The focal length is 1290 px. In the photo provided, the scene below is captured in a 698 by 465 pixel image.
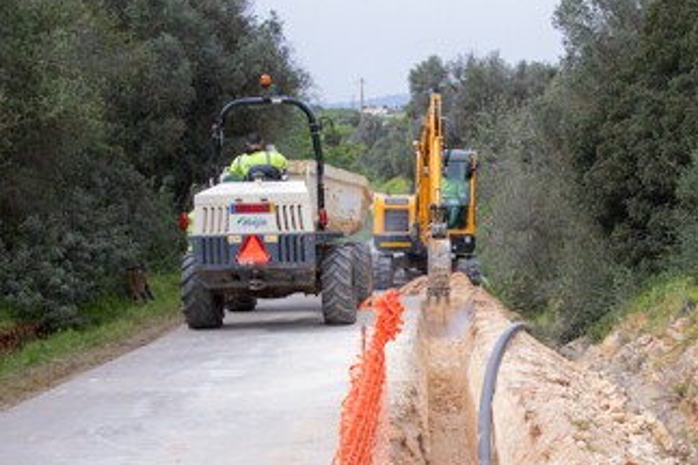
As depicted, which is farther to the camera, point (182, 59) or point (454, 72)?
point (454, 72)

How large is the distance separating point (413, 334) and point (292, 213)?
99.2 inches

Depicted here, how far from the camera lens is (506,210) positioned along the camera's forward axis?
32.4m

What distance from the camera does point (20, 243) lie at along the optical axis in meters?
23.5

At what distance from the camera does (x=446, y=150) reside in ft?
99.1

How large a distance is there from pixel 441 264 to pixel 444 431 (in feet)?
30.8

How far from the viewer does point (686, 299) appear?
66.2 feet

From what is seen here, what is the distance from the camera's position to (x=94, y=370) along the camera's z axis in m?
16.4

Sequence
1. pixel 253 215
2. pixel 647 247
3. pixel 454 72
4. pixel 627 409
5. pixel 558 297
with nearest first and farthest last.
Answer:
pixel 627 409, pixel 253 215, pixel 647 247, pixel 558 297, pixel 454 72

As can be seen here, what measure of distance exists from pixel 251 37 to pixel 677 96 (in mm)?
15780

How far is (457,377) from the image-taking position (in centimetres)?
1809

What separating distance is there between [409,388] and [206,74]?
2253cm

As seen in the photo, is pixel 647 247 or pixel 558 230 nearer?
pixel 647 247

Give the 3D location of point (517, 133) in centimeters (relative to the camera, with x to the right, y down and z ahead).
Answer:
(480, -282, 3661)

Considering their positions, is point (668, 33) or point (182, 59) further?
point (182, 59)

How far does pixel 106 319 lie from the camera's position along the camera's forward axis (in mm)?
24343

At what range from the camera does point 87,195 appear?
26773 millimetres

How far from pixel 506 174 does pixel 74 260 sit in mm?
14747

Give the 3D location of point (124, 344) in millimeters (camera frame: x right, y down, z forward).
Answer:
(-3362, 1716, 19915)

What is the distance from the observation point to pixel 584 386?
49.9 ft

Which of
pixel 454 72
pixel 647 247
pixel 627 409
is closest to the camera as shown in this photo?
pixel 627 409

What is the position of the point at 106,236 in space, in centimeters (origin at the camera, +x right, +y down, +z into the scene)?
(-470, 12, 2611)

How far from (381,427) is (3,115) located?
12.9 m
